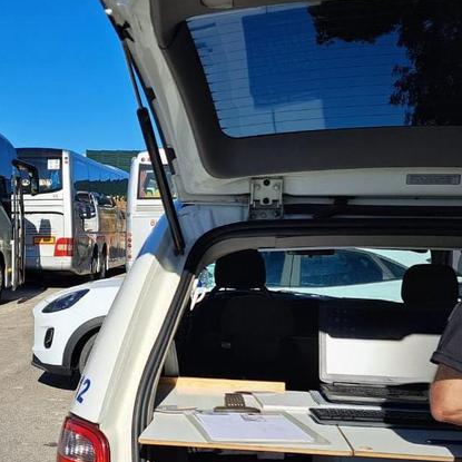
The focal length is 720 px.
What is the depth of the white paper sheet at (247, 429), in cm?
239.6
